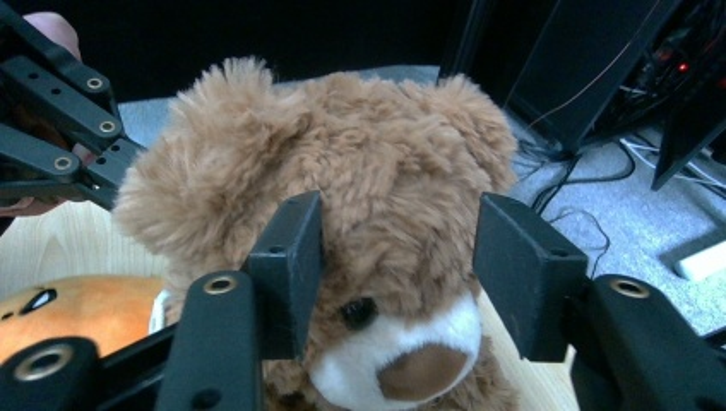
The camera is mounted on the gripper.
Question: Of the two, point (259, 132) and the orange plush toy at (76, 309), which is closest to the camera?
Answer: point (259, 132)

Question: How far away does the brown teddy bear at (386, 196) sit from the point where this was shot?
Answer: 126 mm

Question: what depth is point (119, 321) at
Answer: 244 mm

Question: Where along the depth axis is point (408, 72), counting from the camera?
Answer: 1629 mm

